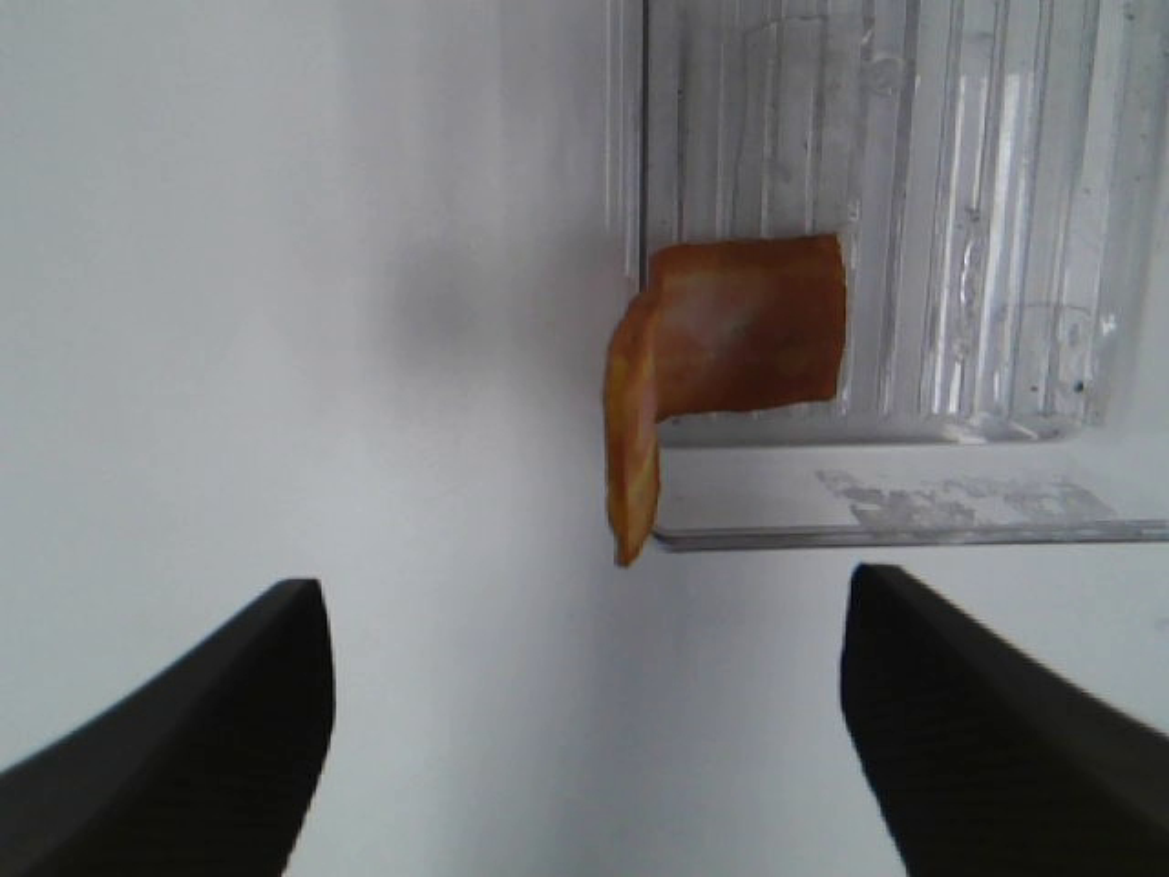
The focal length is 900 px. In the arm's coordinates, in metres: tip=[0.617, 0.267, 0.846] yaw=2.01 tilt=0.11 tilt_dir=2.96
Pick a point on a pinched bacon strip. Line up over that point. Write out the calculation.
Pinched bacon strip: pixel (737, 324)
Spot straight below the gripper: (545, 398)
Offset right in the picture ~ 0.048 m
Offset up in the picture ~ 0.020 m
Picture right, in the arm's axes = (cos(yaw), sin(yaw)) = (cos(2.01), sin(2.01)) = (-0.425, 0.905)
Picture up, in the arm's axes = (-sin(yaw), cos(yaw)) = (-0.905, -0.425)
Move = offset right * picture right + offset up * picture up = 0.048 * (-0.425, 0.905) + 0.020 * (-0.905, -0.425) = (-0.039, 0.035) m
Goal = tip + move = (0.617, 0.267) + (-0.039, 0.035) = (0.578, 0.302) m
Distance to move = sqrt((-0.039)**2 + 0.035**2) = 0.052 m
Lined up to begin with (within 0.02 m)? 0.052 >= 0.02, so no
